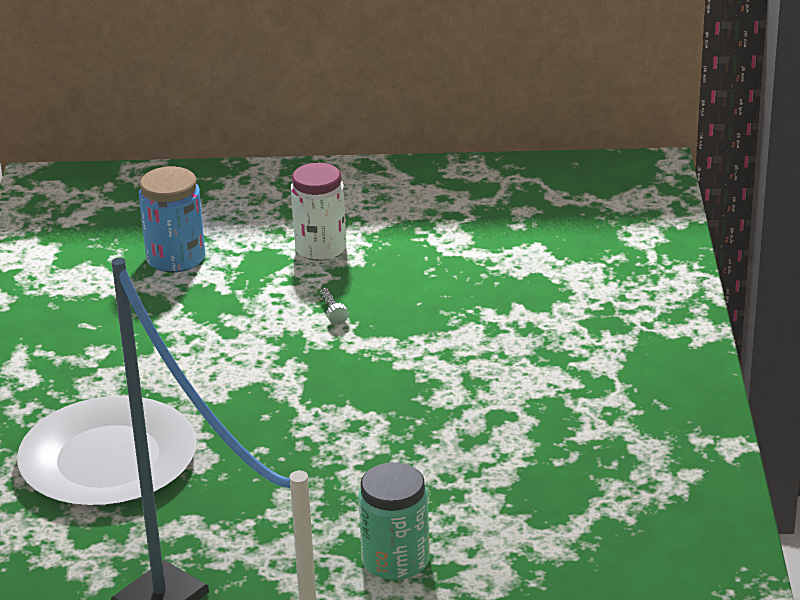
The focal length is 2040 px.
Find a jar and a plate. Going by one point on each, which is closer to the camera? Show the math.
Jar: at (318, 211), depth ≈ 285.5 cm
Plate: at (103, 450), depth ≈ 254.4 cm
Compare the depths: 254.4 < 285.5
Closer: plate
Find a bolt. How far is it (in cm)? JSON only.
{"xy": [334, 309], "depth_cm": 275.3}
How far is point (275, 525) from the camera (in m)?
2.418
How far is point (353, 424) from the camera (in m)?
2.580
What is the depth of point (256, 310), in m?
2.805
